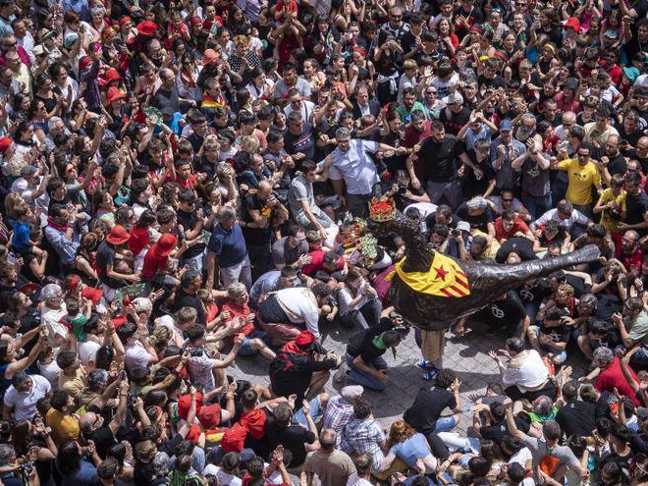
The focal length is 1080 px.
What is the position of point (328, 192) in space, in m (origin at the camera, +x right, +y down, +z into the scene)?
(0.06, -0.67, 14.51)

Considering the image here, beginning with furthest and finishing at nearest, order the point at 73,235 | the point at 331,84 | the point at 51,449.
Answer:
the point at 331,84 → the point at 73,235 → the point at 51,449

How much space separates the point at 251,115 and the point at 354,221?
6.47ft

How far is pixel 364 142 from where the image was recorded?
1413 centimetres

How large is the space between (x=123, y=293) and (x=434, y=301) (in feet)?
11.3

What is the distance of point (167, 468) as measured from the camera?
987 cm

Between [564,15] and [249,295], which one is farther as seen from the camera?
[564,15]

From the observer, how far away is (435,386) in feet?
36.5

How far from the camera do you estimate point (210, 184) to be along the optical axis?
13003 millimetres

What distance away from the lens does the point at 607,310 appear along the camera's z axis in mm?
12126

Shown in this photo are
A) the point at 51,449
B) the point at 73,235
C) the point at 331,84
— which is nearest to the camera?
the point at 51,449

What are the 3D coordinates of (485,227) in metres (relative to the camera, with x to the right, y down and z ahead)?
(2.04, -0.20, 13.58)

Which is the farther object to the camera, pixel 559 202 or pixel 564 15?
pixel 564 15

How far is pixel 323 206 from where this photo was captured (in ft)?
46.1

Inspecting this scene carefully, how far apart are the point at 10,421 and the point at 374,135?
6.32m

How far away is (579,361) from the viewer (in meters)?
12.5

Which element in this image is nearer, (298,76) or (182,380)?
(182,380)

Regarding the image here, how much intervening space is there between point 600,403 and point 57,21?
908cm

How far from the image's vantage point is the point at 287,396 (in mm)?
11475

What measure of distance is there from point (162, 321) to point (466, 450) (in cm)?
344

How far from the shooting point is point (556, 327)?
40.1 feet

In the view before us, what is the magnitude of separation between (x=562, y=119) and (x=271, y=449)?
252 inches

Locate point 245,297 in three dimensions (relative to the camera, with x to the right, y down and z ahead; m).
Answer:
(-0.88, 0.62, 12.26)
